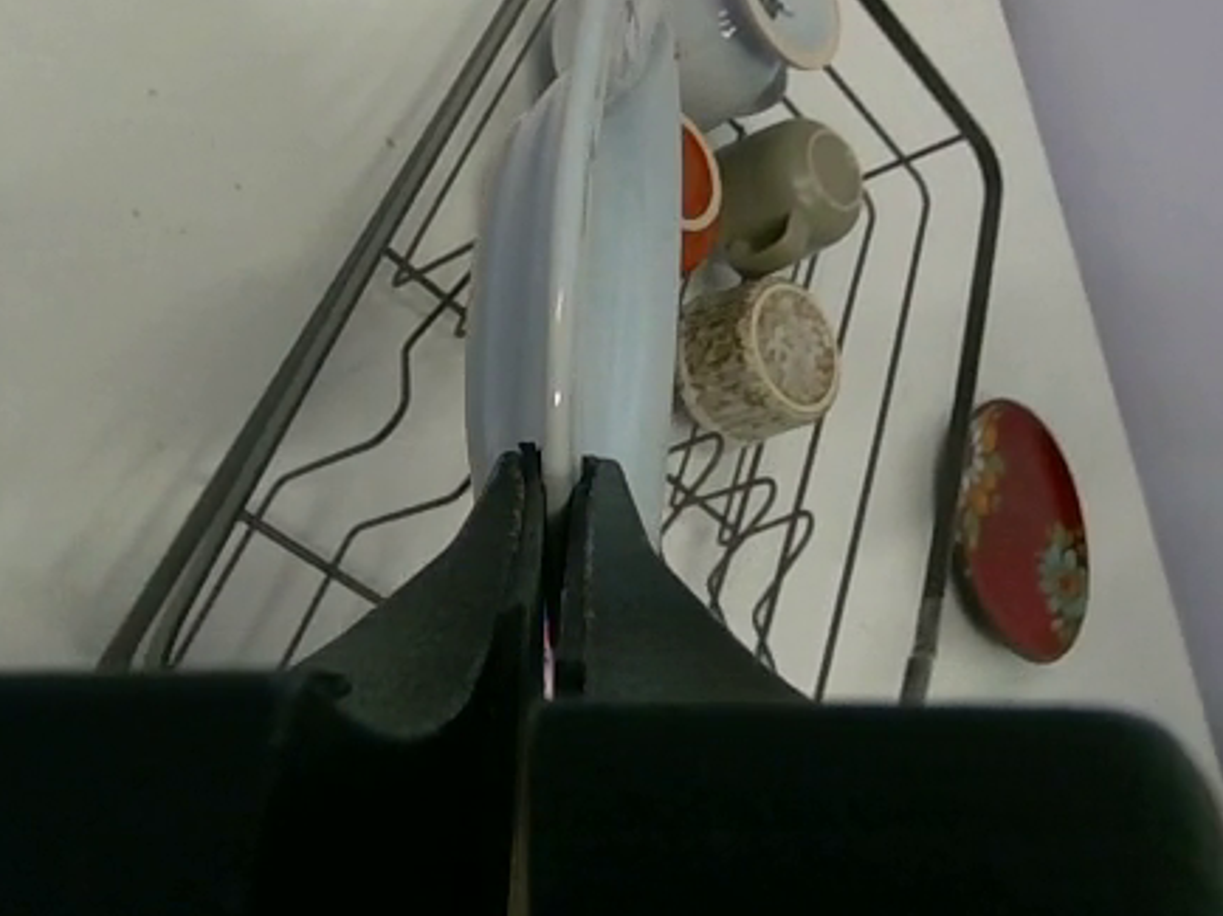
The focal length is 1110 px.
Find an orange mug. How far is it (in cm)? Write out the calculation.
Location: (703, 190)
Opposite edges: (698, 263), (702, 137)
Span in pixels = sqrt((702 - 698)**2 + (263 - 137)**2) = 126 px
Physical span ~ 5.0 cm
Depth = focal length * physical span / span in pixels = 1110 * 5.0 / 126 = 44.0 cm
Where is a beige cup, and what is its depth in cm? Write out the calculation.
Location: (790, 170)
Opposite edges: (765, 131), (806, 254)
Span in pixels = sqrt((806 - 765)**2 + (254 - 131)**2) = 130 px
Physical span ~ 6.1 cm
Depth = focal length * physical span / span in pixels = 1110 * 6.1 / 130 = 52.1 cm
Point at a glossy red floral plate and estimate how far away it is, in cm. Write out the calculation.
Location: (1021, 534)
Opposite edges: (1022, 407), (1022, 658)
Span in pixels = 658 - 407 = 251 px
Physical span ~ 15.7 cm
Depth = focal length * physical span / span in pixels = 1110 * 15.7 / 251 = 69.4 cm
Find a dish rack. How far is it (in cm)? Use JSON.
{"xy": [815, 534], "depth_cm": 56.0}
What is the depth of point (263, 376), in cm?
37.5
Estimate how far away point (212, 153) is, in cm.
38.3
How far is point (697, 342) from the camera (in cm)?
47.0
